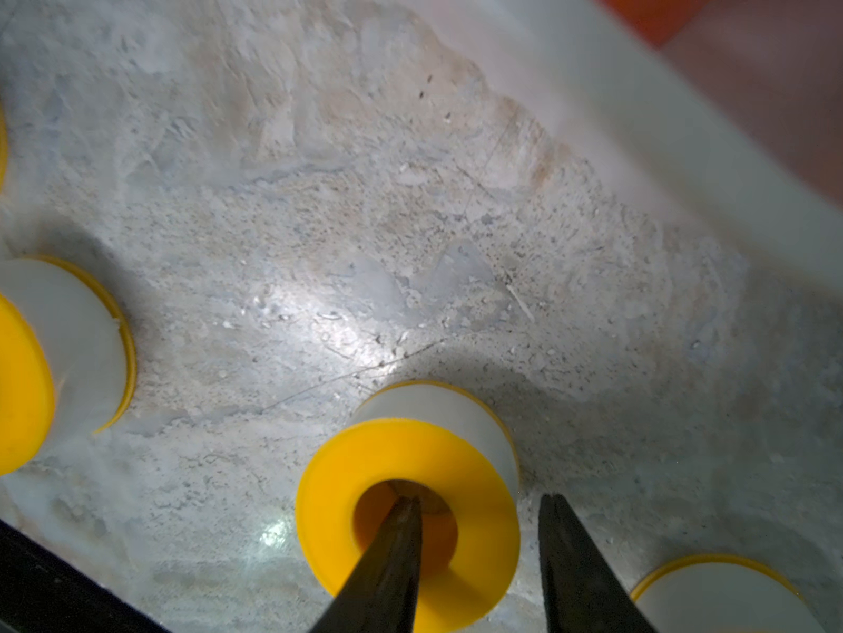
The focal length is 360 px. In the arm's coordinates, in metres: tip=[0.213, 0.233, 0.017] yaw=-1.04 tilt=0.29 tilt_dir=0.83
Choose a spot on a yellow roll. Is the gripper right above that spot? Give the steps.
Yellow roll: at (425, 442)
Spot straight below the gripper: (473, 516)
Gap right in the picture ≈ -0.010 m
Gap up in the picture ≈ 0.024 m
Picture right, in the arm's axes = (cos(yaw), sin(yaw)) = (cos(-1.04), sin(-1.04)) = (0.506, -0.862)
Picture up, in the arm's axes = (-sin(yaw), cos(yaw)) = (0.862, 0.506)
Move = gap right * picture right + gap up * picture up = -0.010 * (0.506, -0.862) + 0.024 * (0.862, 0.506) = (0.016, 0.021) m
Goal = tip + move = (0.213, 0.233) + (0.016, 0.021) = (0.229, 0.254) m
Length of the move = sqrt(0.016^2 + 0.021^2) = 0.026 m
Lined up (within 0.02 m)? 0.026 >= 0.02, so no
